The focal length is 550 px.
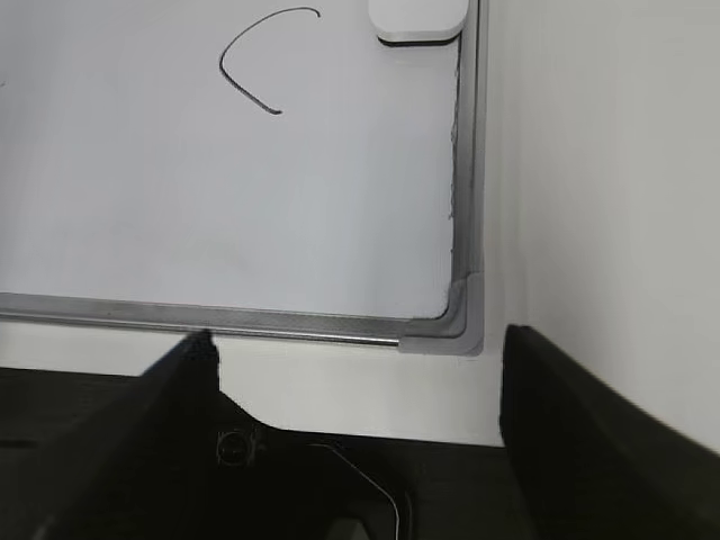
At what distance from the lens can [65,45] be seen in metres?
0.396

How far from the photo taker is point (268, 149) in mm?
359

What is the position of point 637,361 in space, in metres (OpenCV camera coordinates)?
(0.153, 0.063, 0.311)

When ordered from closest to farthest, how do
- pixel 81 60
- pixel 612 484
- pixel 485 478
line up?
pixel 612 484, pixel 81 60, pixel 485 478

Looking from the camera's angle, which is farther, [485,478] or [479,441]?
[485,478]

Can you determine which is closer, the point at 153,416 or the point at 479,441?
the point at 153,416

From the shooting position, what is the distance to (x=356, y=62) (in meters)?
0.365

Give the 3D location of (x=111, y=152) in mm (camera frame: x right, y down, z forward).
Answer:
(-168, -65, 373)

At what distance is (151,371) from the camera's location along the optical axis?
0.097 metres

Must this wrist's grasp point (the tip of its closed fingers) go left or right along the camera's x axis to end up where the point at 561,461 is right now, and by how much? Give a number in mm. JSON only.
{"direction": "right", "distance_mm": 34}

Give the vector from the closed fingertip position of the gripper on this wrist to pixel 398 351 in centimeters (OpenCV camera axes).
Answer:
(2.2, 3.4, 20.1)

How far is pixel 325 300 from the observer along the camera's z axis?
331 mm

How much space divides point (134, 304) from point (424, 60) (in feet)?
0.789

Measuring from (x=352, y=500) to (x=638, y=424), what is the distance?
961 mm

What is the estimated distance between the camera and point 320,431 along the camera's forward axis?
32.4cm

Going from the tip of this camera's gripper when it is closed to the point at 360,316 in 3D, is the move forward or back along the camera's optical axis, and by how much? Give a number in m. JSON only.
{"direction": "forward", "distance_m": 0.204}

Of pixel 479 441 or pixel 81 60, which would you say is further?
pixel 81 60

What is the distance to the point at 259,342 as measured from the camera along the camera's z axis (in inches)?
13.36

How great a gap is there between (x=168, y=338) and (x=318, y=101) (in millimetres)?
179

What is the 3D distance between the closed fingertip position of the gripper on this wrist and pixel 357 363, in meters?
0.213

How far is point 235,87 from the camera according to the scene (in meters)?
0.371

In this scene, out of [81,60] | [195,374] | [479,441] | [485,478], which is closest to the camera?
[195,374]

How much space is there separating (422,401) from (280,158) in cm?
17.5

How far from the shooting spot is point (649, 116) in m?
0.339

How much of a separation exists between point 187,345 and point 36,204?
1.066ft

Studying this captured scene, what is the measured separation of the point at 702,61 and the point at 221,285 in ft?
1.074

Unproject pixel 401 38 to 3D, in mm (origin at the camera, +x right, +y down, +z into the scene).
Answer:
(24, -134, 352)
